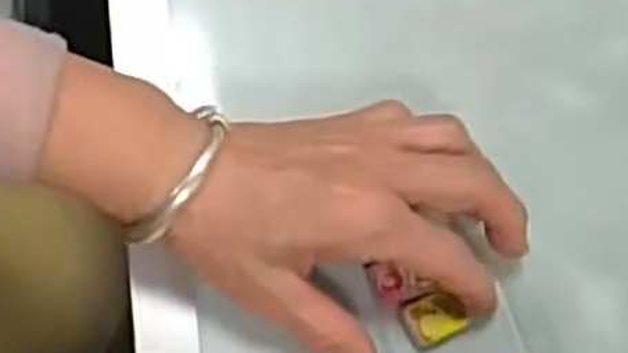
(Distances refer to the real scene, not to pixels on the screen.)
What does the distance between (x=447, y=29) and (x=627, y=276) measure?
0.411 ft

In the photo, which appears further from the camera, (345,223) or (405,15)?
(405,15)

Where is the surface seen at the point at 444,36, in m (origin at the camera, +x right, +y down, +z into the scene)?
(0.054, -0.059, 0.450)

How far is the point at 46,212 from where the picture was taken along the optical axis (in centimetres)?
51.2

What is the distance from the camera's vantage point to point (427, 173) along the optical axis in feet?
1.244

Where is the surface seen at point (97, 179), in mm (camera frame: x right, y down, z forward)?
(-73, 1, 344)

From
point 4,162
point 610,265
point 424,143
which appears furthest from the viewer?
point 610,265

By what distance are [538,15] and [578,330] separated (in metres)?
0.136

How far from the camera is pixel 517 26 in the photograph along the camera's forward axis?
45.8 centimetres

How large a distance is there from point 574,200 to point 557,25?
0.254ft

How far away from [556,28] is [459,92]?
5.3 centimetres

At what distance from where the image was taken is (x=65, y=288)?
1.702ft

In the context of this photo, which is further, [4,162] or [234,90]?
[234,90]

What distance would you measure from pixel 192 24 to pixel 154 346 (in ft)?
0.449

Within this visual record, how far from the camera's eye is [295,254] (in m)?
0.360

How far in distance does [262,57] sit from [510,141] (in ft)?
0.355

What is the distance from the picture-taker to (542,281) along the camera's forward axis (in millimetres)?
427

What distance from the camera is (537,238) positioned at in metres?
0.431

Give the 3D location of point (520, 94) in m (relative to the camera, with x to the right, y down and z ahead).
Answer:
(0.085, -0.034, 0.449)

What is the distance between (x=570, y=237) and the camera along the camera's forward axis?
1.425 ft

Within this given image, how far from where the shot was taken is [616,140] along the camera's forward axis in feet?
1.479

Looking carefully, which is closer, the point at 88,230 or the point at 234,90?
the point at 234,90

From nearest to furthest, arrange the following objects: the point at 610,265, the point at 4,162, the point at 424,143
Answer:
the point at 4,162 < the point at 424,143 < the point at 610,265
